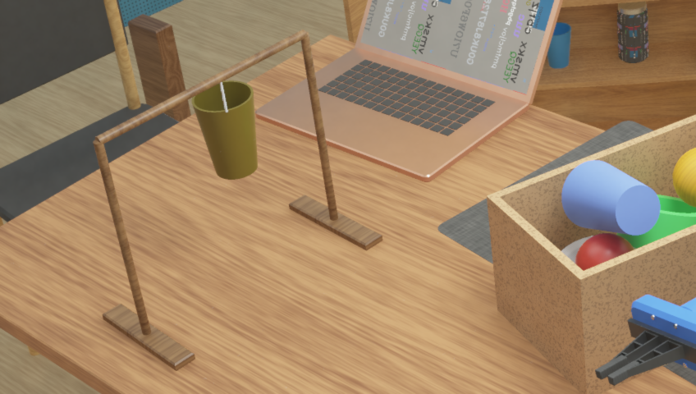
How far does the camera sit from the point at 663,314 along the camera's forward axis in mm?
1476

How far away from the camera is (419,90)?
2351mm

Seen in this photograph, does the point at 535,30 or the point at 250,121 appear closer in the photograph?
the point at 250,121

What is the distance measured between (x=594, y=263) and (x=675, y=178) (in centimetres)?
15.8

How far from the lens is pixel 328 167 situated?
6.705ft

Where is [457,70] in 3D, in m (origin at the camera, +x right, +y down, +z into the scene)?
(0.168, -0.195, 2.366)

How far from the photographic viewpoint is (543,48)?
227.1 cm

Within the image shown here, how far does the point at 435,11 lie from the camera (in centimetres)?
240.0

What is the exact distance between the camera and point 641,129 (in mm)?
2202

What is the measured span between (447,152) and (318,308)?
1.203ft

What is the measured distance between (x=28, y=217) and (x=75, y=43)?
1.07 m

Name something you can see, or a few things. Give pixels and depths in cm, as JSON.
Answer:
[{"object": "cup", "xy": [229, 128], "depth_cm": 191.3}]

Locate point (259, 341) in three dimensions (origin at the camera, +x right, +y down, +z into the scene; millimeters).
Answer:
(-109, 178, 1910)

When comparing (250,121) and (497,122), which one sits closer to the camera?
(250,121)

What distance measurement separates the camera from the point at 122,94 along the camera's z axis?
173.66 inches

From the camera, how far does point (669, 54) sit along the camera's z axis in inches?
147.09

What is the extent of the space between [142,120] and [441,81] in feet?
2.25

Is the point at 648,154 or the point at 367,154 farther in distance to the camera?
the point at 367,154
